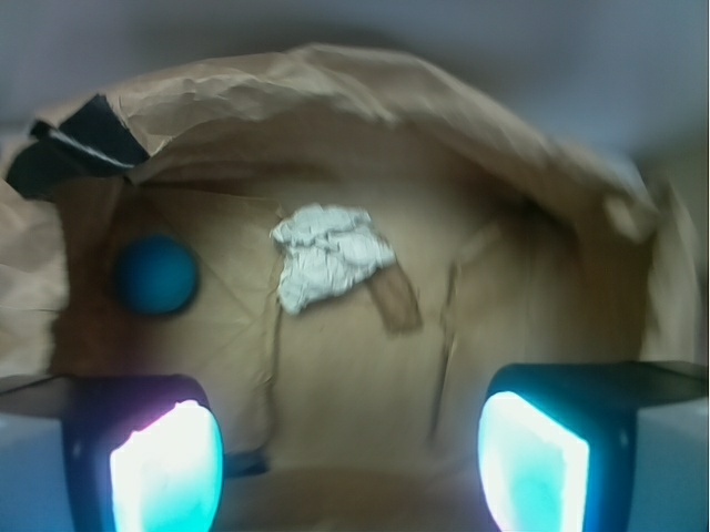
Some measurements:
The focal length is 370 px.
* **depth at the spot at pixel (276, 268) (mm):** 211
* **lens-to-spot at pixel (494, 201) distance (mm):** 220
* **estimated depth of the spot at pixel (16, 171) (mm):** 99
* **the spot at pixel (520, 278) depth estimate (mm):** 222
